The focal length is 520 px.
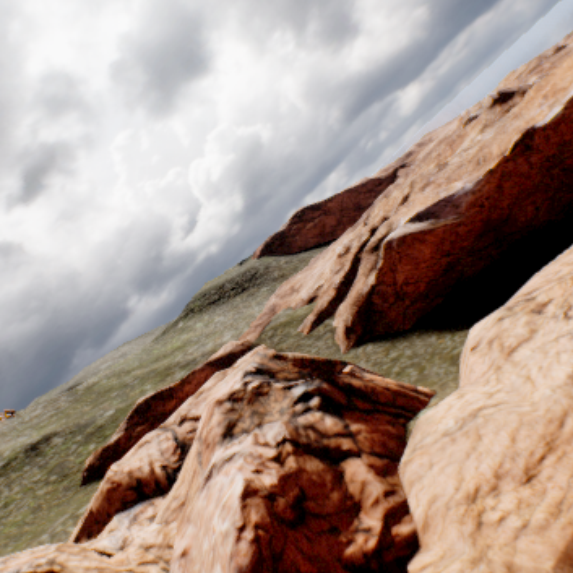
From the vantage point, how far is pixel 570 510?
14.3 metres

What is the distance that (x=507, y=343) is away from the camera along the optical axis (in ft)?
72.2

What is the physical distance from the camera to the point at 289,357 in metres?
27.2

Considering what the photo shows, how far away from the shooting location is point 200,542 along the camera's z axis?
760 inches

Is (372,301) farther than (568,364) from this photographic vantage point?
Yes

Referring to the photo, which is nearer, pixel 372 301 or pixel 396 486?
pixel 396 486

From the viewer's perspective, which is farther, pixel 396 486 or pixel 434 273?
pixel 434 273

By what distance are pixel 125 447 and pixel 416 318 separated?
23.4 metres

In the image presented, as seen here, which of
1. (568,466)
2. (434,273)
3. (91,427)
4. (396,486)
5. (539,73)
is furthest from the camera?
(539,73)

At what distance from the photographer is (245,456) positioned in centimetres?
1905

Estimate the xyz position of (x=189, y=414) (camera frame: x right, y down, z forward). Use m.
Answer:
(-6.63, 8.40, 34.11)

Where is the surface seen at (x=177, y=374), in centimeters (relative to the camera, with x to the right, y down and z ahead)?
(-1120, 874, 5149)

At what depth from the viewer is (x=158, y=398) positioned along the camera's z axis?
4117 centimetres

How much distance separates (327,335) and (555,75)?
25575 mm

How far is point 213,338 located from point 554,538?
45956 millimetres

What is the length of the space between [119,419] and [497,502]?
38.4m

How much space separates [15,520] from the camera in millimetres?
36723

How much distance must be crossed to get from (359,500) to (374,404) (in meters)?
5.54

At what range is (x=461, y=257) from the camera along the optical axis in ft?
119

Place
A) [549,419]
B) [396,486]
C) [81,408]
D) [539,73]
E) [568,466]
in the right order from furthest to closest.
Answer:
[539,73] > [81,408] > [396,486] > [549,419] > [568,466]

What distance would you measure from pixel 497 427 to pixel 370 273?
67.5ft

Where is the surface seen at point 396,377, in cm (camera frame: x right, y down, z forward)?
(576, 495, 3050)

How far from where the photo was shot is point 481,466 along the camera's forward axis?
16.7 meters
